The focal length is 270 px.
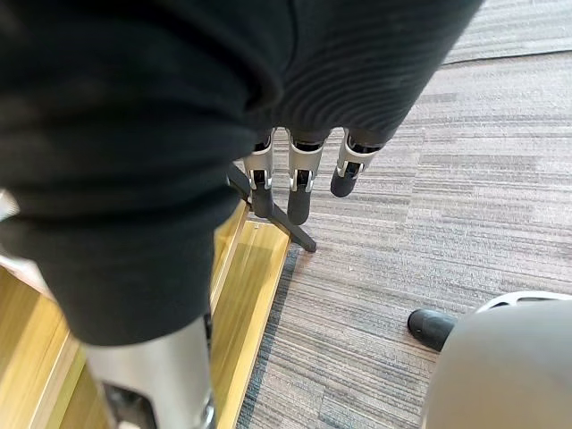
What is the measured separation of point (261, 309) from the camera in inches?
21.88

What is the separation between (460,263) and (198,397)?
22.76 inches

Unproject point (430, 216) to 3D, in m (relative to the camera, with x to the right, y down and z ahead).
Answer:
(0.318, -0.017, 0.563)

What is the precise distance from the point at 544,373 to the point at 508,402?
0.068ft

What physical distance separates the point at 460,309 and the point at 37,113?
23.87 inches

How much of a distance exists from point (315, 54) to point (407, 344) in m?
0.576

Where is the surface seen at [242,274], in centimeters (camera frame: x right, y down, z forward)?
(-8.0, 11.0, 59.4)

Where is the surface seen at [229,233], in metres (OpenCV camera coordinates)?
(-0.079, 0.014, 0.429)

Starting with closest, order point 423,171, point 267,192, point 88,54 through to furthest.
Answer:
point 88,54
point 267,192
point 423,171

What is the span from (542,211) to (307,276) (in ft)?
1.527

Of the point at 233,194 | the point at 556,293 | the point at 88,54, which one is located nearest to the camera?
the point at 88,54

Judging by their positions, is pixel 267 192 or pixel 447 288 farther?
pixel 447 288

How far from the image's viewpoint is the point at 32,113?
35mm

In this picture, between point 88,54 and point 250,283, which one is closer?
point 88,54

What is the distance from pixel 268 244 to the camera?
59.2 centimetres

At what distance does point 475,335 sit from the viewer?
14.5 cm

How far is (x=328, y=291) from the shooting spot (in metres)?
0.606

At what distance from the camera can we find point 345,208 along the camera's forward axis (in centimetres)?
65.4

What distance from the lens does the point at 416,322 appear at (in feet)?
1.643

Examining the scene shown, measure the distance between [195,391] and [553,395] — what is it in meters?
0.146

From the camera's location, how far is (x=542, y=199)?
1.605ft

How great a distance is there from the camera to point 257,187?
0.477 ft
